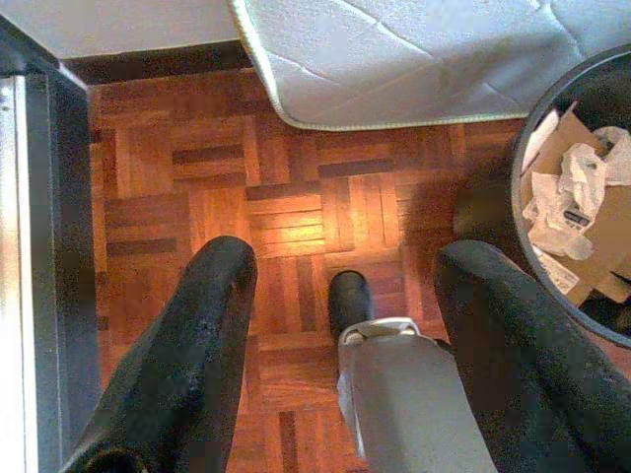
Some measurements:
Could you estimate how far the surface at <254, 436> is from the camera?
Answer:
I'd say 24.9 inches.
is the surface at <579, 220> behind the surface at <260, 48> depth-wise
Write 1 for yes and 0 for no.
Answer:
1
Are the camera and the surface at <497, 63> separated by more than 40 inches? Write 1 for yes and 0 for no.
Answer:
0
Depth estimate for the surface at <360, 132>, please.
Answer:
The depth is 25.9 inches.
